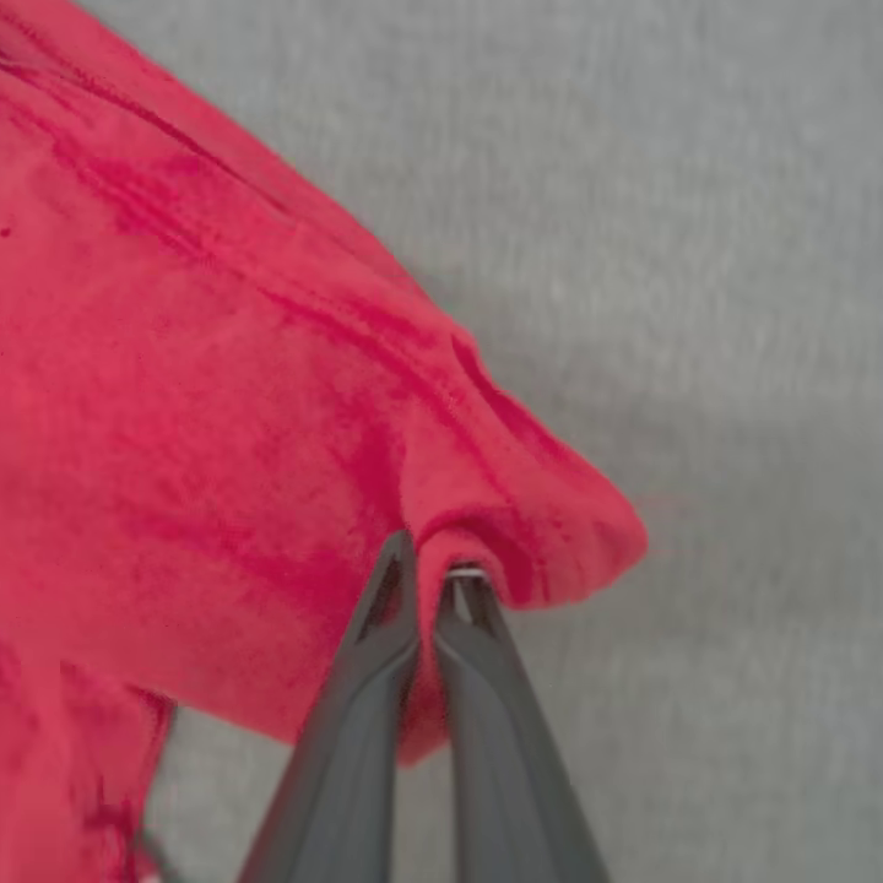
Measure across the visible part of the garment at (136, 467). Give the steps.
Physical span ≈ 18.7 cm
Edges: (136, 55), (136, 800)
Apparent span = 800 − 55 = 745 px
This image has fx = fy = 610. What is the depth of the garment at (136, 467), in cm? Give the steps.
Distance from the camera = focal length × physical span / apparent span = 610 × 18.7 / 745 = 15.3 cm
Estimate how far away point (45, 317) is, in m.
0.15
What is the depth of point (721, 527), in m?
0.17
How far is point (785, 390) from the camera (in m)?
0.17
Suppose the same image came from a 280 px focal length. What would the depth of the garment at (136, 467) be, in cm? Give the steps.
Distance from the camera = focal length × physical span / apparent span = 280 × 18.7 / 745 = 7.0 cm
